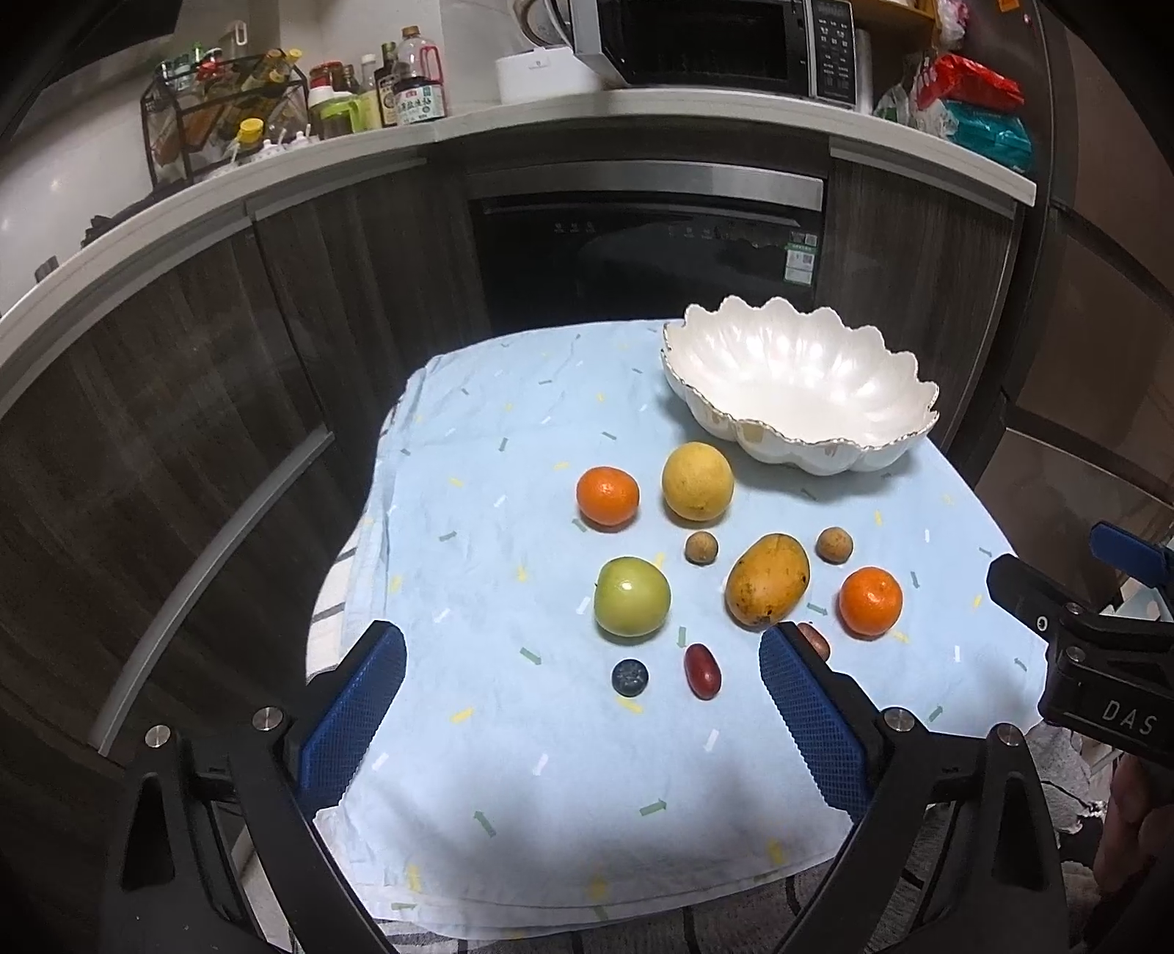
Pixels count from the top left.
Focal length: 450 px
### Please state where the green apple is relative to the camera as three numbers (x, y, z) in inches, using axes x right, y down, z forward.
(1.2, 2.1, 9.8)

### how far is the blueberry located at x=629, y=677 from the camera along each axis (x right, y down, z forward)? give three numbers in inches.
(1.1, 4.0, 9.5)

